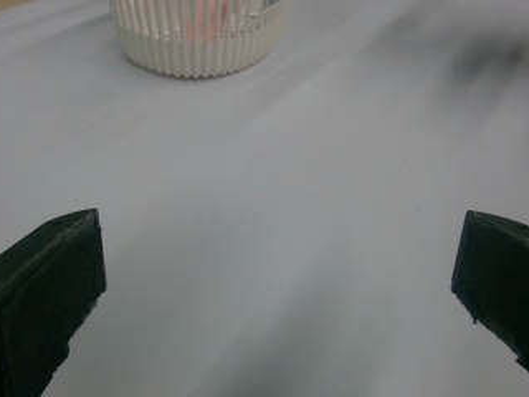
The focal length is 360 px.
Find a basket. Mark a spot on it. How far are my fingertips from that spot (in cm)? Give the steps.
Where the fingertips would meet: at (277, 222), depth ~ 11.4 cm
Basket: at (185, 37), depth ~ 24.7 cm
Ahead = object depth - fingertip depth = 24.7 - 11.4 = 13.3 cm
Right of the fingertips ~ -5.1 cm
Down from the fingertips ~ -11.9 cm
Straight-line distance = sqrt(ahead**2 + right**2 + down**2) = sqrt(13.3**2 + (-5.1)**2 + (-11.9)**2) = 18.6 cm
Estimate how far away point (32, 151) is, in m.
0.22
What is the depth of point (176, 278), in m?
0.18
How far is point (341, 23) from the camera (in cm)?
36.7
